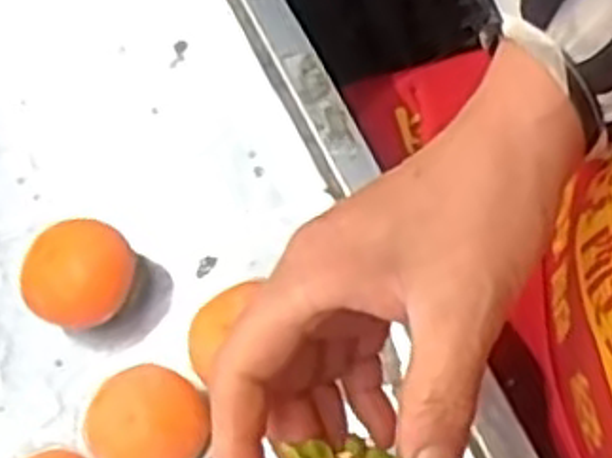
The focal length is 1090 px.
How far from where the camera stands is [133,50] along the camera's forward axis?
568mm

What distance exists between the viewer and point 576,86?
1.062 feet

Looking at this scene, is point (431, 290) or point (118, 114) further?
point (118, 114)

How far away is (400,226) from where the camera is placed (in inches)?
12.55

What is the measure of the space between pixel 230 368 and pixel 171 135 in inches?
9.46

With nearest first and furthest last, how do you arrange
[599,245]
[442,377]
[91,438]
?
[442,377]
[599,245]
[91,438]

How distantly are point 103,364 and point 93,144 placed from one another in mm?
109

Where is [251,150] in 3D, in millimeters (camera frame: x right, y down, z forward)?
(-26, -38, 534)

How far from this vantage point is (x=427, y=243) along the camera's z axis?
0.32 m

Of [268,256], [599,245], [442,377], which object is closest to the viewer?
[442,377]

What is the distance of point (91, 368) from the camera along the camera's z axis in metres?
0.52

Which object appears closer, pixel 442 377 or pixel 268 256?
pixel 442 377

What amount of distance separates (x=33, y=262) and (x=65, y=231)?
0.02 meters

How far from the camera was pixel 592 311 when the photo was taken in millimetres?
363

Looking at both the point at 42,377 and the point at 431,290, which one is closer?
the point at 431,290

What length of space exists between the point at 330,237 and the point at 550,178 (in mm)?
68

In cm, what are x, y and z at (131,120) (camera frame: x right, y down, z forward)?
(-8.4, -5.4, 55.7)

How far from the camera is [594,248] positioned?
360 millimetres

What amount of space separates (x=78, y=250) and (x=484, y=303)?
0.24 metres

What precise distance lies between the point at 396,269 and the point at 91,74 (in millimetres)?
295

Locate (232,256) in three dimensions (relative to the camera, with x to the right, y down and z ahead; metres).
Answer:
(-0.033, 0.013, 0.517)

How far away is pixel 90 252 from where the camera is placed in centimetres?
49.4

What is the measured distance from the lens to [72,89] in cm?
56.8
